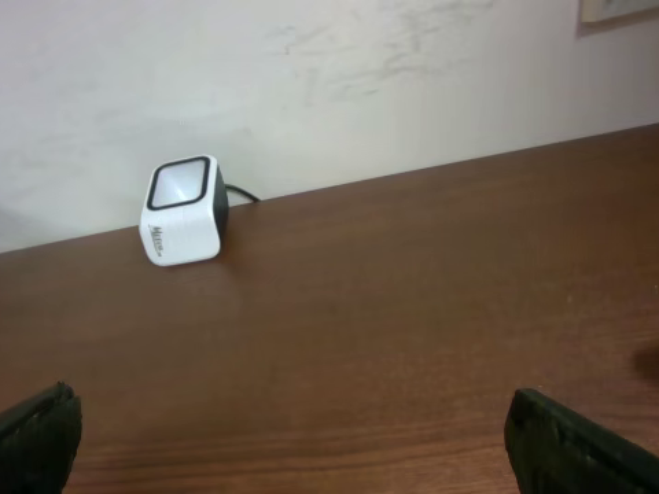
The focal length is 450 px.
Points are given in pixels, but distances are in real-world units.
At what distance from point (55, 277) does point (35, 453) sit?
553mm

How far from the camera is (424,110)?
22.97 inches

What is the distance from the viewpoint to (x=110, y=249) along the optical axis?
0.58 m

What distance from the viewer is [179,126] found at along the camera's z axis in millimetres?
576

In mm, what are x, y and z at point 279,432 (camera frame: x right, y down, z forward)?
(-34, 123, 293)

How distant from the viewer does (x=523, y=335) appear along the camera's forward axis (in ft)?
1.09

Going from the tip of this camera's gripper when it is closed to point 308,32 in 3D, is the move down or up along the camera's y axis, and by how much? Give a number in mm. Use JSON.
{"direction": "up", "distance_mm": 292}

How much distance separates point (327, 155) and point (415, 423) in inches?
15.83

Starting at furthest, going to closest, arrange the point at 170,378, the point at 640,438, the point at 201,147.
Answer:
the point at 201,147 > the point at 170,378 > the point at 640,438

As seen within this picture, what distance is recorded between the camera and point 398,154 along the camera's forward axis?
0.61 meters

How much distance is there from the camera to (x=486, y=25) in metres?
0.54

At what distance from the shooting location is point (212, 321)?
0.41m

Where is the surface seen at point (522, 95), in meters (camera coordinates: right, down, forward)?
(0.242, -0.192, 0.581)

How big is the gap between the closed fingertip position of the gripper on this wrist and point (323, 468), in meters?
0.20

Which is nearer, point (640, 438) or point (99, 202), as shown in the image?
point (640, 438)

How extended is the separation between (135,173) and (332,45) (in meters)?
0.32

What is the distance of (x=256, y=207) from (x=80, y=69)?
283 mm

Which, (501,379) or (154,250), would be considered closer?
(501,379)

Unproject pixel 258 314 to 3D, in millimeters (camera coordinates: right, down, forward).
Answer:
(-65, 62, 405)

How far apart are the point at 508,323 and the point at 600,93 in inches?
15.86

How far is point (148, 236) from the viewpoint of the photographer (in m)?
0.49

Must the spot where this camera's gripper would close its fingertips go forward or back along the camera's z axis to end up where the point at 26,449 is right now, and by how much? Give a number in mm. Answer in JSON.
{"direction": "back", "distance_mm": 22}

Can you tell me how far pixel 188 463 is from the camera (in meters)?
0.28

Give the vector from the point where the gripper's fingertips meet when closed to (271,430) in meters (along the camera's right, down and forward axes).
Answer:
(-0.031, 0.088, 0.200)

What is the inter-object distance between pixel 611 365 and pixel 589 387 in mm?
25

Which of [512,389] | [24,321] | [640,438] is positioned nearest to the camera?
[640,438]

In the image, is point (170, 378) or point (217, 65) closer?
point (170, 378)
